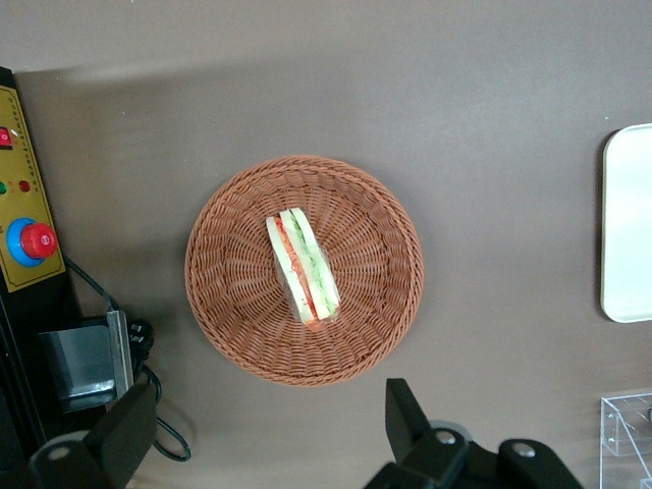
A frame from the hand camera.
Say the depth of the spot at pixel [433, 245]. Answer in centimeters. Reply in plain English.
The range from the camera to the spot at pixel [433, 245] is 53.5 cm.
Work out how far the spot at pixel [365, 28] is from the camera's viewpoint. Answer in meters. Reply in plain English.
The distance between the lens and the spot at pixel [365, 28] is 0.483 m.
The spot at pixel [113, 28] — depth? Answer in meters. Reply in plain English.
The range from the camera to the spot at pixel [113, 28] is 0.483 m.
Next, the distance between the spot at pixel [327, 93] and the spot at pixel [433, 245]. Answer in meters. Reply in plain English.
The actual distance between the spot at pixel [327, 93] and the spot at pixel [433, 245] is close to 0.242 m.
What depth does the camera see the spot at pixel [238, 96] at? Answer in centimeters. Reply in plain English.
The distance from the camera to the spot at pixel [238, 96] is 49.8 cm.
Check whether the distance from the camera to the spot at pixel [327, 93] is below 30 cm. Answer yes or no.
No.
